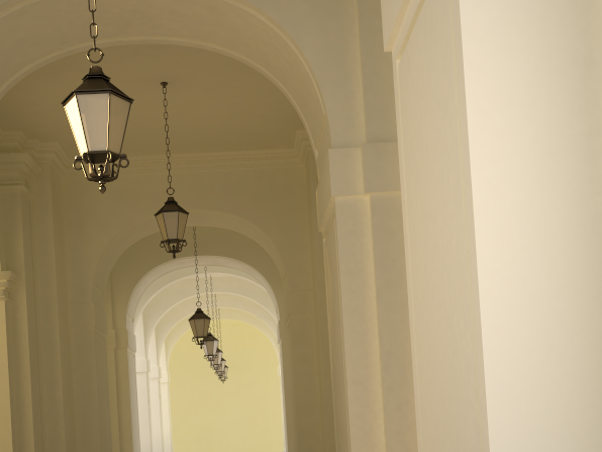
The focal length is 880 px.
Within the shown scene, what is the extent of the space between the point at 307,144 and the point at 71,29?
7132 millimetres

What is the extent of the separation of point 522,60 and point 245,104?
438 inches

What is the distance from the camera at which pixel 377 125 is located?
26.5 feet

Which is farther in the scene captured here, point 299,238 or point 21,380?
point 299,238

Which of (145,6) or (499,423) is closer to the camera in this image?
(499,423)

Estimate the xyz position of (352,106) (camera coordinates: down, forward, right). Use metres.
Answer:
(-1.03, 8.20, 0.45)

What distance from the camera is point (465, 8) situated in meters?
3.54

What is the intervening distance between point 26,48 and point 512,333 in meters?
7.08

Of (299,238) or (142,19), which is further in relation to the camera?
(299,238)

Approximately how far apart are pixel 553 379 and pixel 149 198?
45.6ft

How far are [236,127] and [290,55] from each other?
6.86 meters

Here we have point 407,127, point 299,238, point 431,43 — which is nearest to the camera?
point 431,43

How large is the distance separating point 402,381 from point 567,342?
4.40m

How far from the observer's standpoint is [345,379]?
7722 millimetres

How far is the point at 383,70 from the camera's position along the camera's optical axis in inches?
322

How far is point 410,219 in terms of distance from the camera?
4.59 m

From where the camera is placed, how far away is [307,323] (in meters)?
16.3

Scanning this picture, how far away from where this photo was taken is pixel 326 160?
8250 mm

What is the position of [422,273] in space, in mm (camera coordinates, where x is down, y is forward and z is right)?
(230, 4321, 588)

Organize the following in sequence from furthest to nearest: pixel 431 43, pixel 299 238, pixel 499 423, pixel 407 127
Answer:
1. pixel 299 238
2. pixel 407 127
3. pixel 431 43
4. pixel 499 423

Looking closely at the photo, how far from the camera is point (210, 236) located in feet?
69.3

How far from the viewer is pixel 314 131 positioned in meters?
9.15

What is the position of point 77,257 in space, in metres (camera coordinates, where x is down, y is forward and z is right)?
(0.57, 16.30, -4.09)
